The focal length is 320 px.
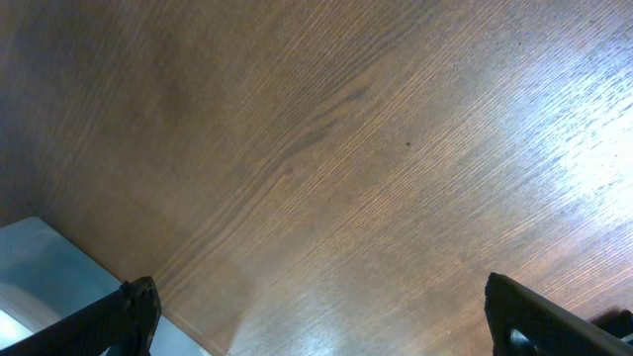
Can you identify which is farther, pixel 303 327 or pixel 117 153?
pixel 303 327

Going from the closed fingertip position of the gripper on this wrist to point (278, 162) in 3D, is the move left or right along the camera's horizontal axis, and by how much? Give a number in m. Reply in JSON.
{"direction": "left", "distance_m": 0.033}

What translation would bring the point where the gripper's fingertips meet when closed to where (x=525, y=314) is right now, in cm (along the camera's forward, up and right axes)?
(-2.2, 0.3, 4.9)

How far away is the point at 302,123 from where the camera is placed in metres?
0.28

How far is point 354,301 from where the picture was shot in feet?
1.12

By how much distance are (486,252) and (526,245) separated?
0.04 meters

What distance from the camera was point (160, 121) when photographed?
11.96 inches

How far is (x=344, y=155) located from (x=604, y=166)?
0.688 feet

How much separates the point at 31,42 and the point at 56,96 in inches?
1.98

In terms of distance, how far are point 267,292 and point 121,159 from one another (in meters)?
0.21

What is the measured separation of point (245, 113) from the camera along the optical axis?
288 mm

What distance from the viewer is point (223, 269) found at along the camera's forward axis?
0.35 meters

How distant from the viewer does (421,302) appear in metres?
0.33

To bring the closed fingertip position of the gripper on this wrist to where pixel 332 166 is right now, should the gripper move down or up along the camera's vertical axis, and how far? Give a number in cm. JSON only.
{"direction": "up", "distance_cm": 4.4}

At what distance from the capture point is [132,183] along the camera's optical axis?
0.33m

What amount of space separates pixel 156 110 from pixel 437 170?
263 millimetres

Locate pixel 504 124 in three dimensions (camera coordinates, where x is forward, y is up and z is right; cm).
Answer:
(25.7, 4.2, 15.4)

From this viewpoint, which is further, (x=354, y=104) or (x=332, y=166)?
(x=332, y=166)

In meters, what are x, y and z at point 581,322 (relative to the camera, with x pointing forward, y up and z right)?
(0.064, -0.029, 0.054)

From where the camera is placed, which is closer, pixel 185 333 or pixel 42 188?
pixel 42 188

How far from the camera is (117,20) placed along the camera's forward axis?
0.907 feet

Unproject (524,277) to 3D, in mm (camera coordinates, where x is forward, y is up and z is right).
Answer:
(301, -95, 200)

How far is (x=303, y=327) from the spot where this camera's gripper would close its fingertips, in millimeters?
307

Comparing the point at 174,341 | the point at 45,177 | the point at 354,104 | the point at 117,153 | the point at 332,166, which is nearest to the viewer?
the point at 354,104

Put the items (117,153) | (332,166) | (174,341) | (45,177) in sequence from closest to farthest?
(332,166)
(117,153)
(45,177)
(174,341)

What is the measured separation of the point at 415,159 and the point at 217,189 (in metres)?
0.19

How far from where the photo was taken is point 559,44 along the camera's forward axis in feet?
0.76
